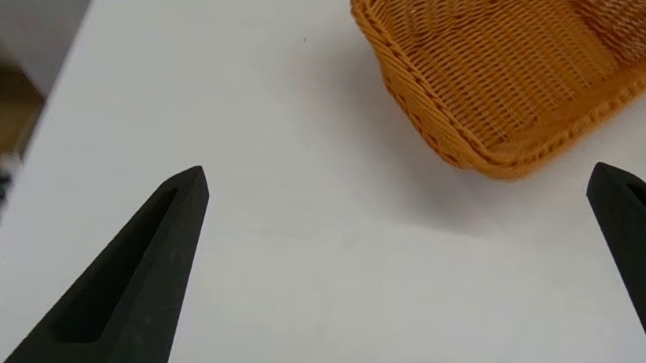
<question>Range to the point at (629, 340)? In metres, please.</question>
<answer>0.395 metres</answer>
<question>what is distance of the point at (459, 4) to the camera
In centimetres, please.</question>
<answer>46.9 centimetres</answer>
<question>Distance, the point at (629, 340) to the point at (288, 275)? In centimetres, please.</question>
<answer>28.7 centimetres</answer>
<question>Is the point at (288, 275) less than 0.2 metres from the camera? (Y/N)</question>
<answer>N</answer>
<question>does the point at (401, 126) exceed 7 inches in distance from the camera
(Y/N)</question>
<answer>Y</answer>
